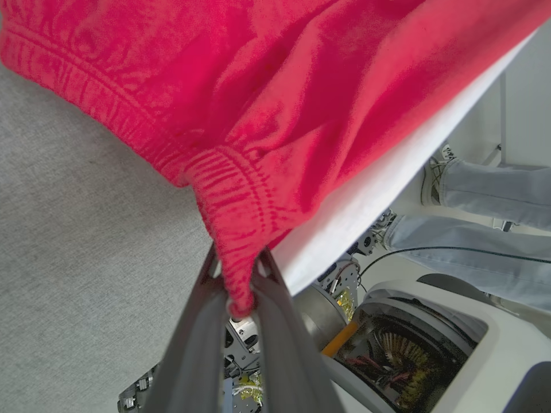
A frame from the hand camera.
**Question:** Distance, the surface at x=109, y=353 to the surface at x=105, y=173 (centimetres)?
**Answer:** 12.1 cm

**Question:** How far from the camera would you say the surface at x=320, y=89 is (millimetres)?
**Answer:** 150 mm

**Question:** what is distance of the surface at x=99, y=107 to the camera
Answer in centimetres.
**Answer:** 13.2 cm

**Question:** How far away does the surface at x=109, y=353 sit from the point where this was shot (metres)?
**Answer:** 0.174 m

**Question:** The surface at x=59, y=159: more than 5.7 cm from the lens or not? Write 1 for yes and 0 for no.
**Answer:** 1

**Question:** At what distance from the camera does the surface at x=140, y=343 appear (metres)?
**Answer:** 0.187 m

